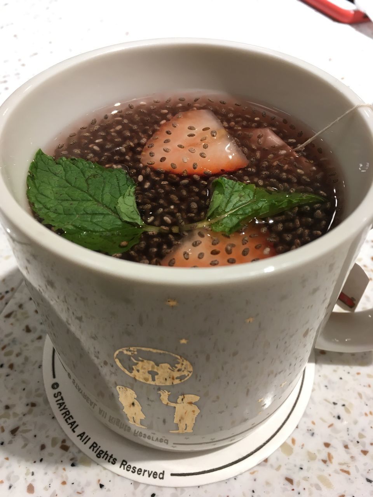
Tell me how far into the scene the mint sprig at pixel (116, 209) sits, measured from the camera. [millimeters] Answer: I'd say 152 millimeters.
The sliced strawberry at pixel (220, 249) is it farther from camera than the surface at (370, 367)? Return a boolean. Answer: false
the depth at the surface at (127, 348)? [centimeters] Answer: About 12.6 centimeters from the camera.
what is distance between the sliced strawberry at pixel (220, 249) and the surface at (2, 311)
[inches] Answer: About 3.4 inches, straight-line.
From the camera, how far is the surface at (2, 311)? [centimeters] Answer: 19.9 centimeters or so.
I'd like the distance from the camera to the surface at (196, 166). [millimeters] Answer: About 179 millimeters from the camera.
